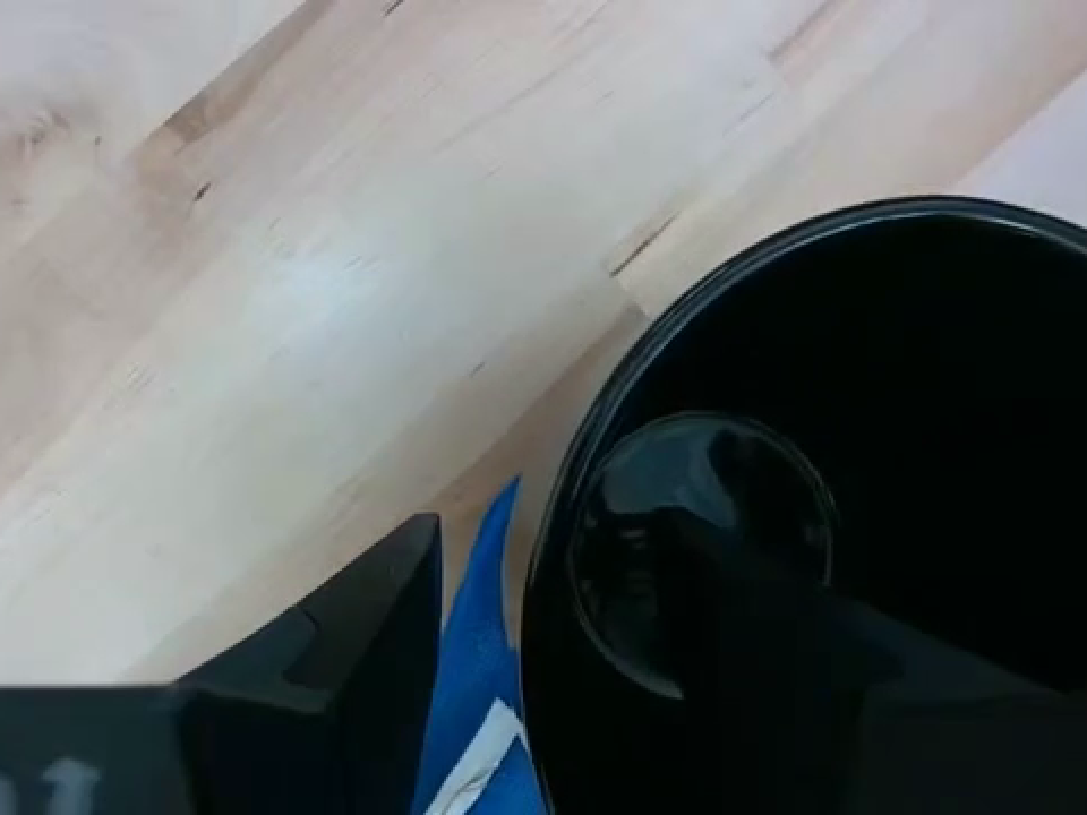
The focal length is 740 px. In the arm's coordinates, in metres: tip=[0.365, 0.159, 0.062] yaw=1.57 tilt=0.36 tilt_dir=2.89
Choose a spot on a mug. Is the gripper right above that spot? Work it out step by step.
Mug: at (877, 453)
Spot straight below the gripper: (544, 542)
Error right in the image ~ 0.082 m
Error up in the image ~ 0.010 m
Image right, in the arm's axes = (cos(yaw), sin(yaw)) = (cos(1.57), sin(1.57)) = (0.001, 1.000)
Image up, in the arm's axes = (-sin(yaw), cos(yaw)) = (-1.000, 0.001)
Move = error right * image right + error up * image up = 0.082 * (0.001, 1.000) + 0.010 * (-1.000, 0.001) = (-0.010, 0.082) m
New position = tip + move = (0.365, 0.159) + (-0.010, 0.082) = (0.355, 0.241) m
Distance to move = sqrt((-0.010)**2 + 0.082**2) = 0.083 m
Lined up (within 0.02 m)? 0.083 >= 0.02, so no
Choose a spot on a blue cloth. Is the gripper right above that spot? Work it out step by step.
Blue cloth: at (481, 682)
Spot straight below the gripper: (544, 542)
Error right in the image ~ -0.004 m
Error up in the image ~ -0.043 m
Image right, in the arm's axes = (cos(yaw), sin(yaw)) = (cos(1.57), sin(1.57)) = (0.001, 1.000)
Image up, in the arm's axes = (-sin(yaw), cos(yaw)) = (-1.000, 0.001)
Move = error right * image right + error up * image up = -0.004 * (0.001, 1.000) + (-0.043) * (-1.000, 0.001) = (0.043, -0.004) m
New position = tip + move = (0.365, 0.159) + (0.043, -0.004) = (0.408, 0.155) m
Distance to move = sqrt(0.043**2 + (-0.004)**2) = 0.043 m
Lined up (within 0.02 m)? 0.043 >= 0.02, so no
